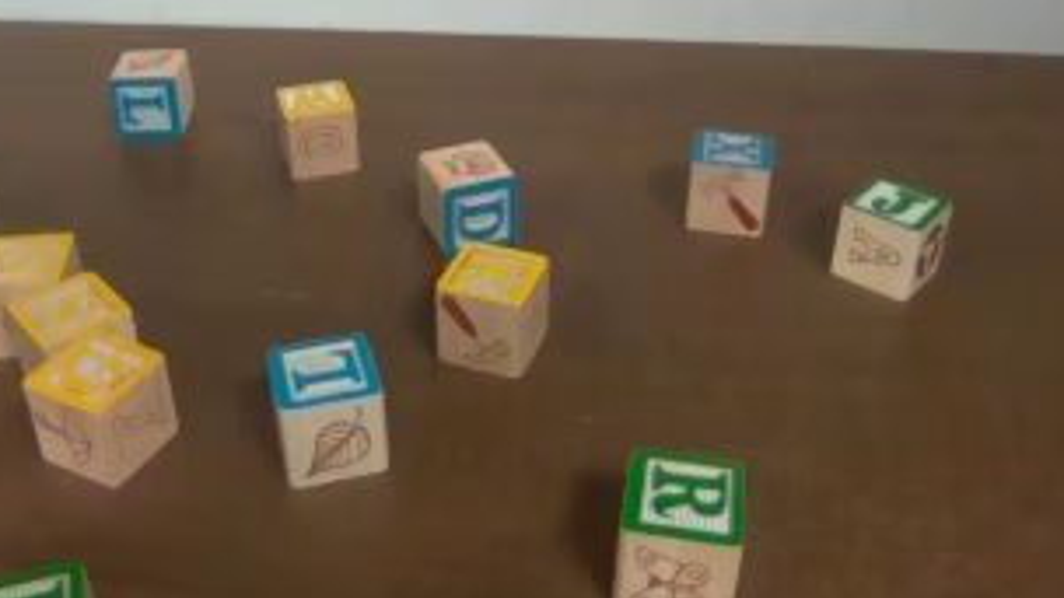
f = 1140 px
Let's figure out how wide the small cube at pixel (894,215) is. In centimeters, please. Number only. 3.5
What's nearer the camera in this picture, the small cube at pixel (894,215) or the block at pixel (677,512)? block
